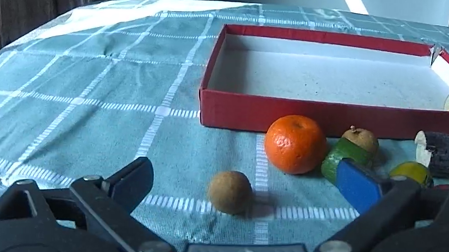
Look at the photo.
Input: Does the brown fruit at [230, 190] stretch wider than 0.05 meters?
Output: nope
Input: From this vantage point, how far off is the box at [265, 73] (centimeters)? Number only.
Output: 35.0
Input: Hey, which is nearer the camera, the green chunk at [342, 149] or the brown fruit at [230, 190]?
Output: brown fruit
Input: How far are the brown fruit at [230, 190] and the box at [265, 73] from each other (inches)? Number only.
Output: 7.8
